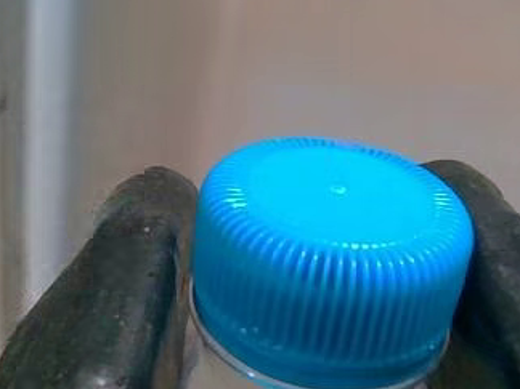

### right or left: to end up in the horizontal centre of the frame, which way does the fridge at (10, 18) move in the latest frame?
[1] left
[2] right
2

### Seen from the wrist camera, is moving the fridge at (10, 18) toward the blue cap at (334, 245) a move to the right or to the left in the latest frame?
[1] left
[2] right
2

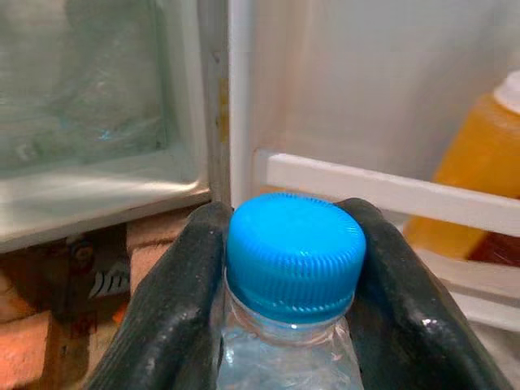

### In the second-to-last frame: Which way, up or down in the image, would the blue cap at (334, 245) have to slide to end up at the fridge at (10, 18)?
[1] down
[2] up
2

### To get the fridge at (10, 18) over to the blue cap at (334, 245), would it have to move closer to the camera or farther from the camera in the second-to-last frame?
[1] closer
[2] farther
1

